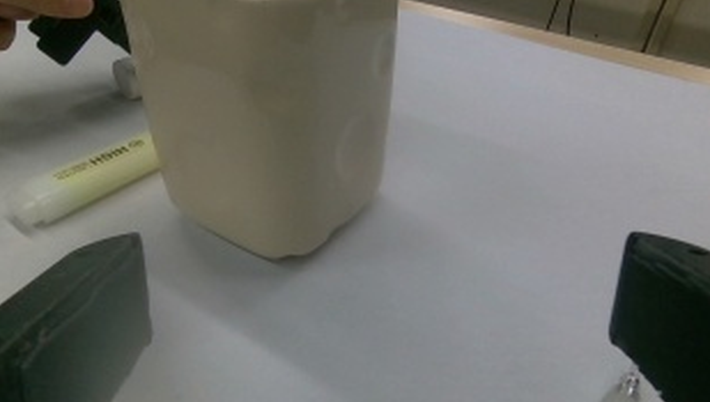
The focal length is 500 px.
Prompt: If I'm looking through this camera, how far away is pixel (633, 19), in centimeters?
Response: The camera is 130.3 cm from pixel (633, 19).

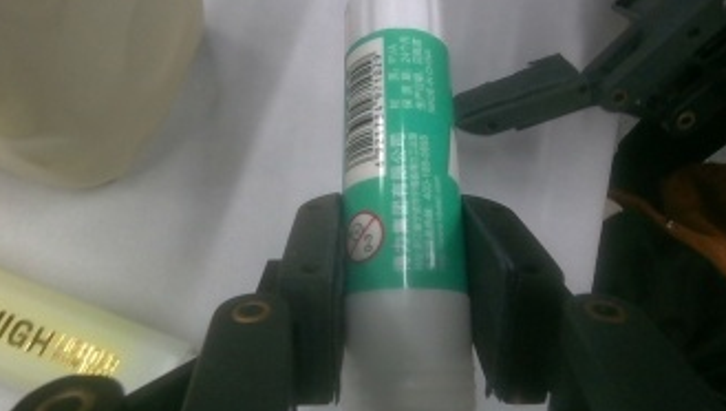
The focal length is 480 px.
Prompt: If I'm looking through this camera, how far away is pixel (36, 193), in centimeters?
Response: The camera is 14.7 cm from pixel (36, 193).

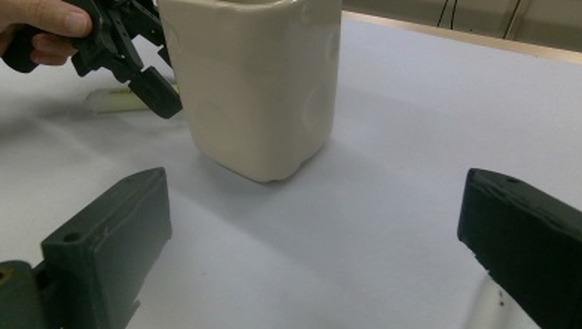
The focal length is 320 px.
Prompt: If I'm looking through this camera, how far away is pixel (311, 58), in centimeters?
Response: The camera is 16.9 cm from pixel (311, 58).

